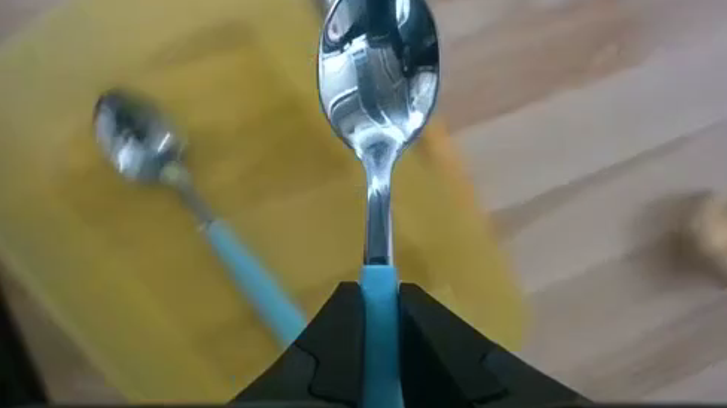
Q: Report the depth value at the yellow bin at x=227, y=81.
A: Approximately 21.8 centimetres.
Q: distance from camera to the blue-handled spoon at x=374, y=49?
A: Approximately 11.5 centimetres.
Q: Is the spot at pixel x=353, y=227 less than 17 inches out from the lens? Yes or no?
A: Yes.
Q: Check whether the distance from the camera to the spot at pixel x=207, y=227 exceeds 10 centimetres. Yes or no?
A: Yes.
